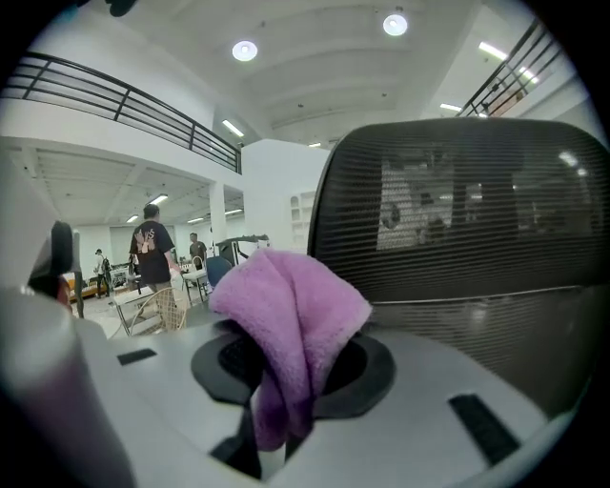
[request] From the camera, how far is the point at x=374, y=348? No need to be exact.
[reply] 0.07 m
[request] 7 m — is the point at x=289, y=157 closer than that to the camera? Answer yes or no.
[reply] Yes
